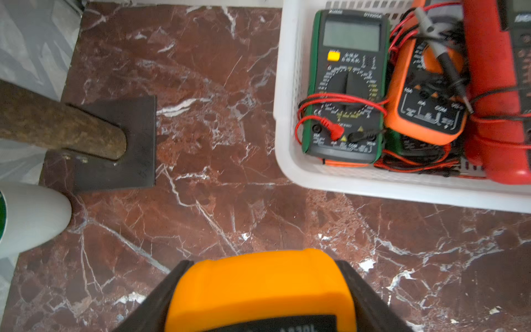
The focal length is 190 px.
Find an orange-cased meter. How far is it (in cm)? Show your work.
Pixel: (270, 287)
Edge pixels: (175, 290), (349, 290)
Size in the image = 349 - 175 = 174 px
True size ≈ 6.4 cm
Distance from the camera = focal length · true size / size in the image = 190 · 6.4 / 174 = 7.0 cm
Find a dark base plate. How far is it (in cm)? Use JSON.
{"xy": [98, 174], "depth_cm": 30.7}
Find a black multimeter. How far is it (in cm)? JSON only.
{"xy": [351, 33], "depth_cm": 21.4}
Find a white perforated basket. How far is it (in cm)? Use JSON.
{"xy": [367, 181], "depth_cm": 17.0}
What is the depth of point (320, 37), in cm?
21.5
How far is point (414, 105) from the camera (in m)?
0.20
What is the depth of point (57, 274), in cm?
29.5
